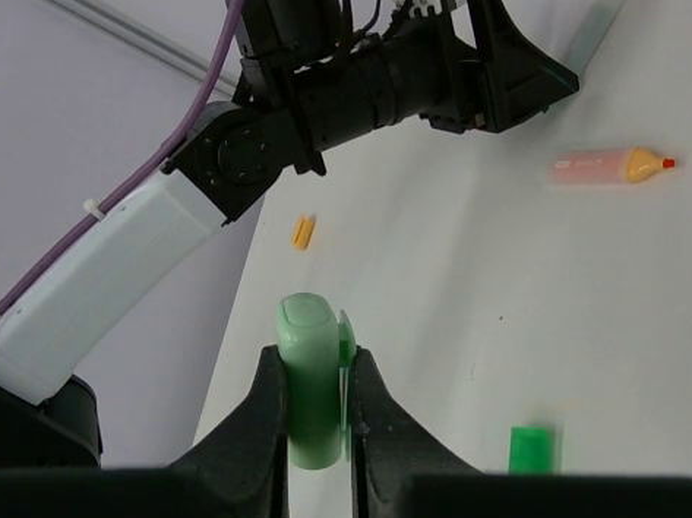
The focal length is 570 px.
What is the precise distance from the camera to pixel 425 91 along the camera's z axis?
0.41 metres

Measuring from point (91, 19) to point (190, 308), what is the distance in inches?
17.89

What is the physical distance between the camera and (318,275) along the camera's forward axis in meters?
0.68

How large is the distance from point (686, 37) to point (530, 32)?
0.16m

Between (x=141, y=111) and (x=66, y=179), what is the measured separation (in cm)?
15.8

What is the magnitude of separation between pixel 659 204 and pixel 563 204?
7.1 cm

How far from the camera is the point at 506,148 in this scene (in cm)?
48.7

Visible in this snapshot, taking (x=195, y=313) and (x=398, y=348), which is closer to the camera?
(x=398, y=348)

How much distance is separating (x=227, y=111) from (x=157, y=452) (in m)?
0.66

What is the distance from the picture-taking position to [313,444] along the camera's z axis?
0.13m

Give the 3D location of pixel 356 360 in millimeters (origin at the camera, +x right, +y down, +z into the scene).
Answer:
(2, 24, 134)

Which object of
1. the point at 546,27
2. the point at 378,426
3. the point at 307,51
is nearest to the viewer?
the point at 378,426

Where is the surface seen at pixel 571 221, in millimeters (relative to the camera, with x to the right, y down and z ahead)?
(157, -26, 403)

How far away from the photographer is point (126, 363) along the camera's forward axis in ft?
2.77

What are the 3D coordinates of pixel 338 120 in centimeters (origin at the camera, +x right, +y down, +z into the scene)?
(-0.5, -9.3, 39.2)

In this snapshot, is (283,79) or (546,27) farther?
(546,27)

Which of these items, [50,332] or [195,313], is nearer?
[50,332]

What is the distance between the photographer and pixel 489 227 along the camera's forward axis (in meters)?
0.47

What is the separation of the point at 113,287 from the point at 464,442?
266 millimetres

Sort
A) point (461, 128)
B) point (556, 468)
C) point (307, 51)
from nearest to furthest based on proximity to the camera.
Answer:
point (556, 468) < point (307, 51) < point (461, 128)

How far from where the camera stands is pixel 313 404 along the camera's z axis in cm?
13.0

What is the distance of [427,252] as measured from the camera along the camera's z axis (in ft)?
1.72

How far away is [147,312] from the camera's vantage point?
86.8 centimetres
